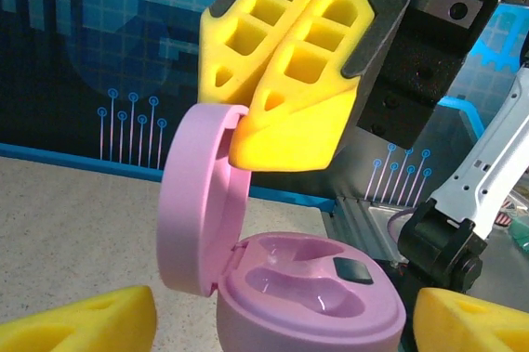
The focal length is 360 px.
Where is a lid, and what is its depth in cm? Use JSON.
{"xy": [203, 194], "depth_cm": 7.6}
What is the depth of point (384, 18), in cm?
10.4
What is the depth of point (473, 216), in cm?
38.1
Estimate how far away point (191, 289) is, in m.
0.087
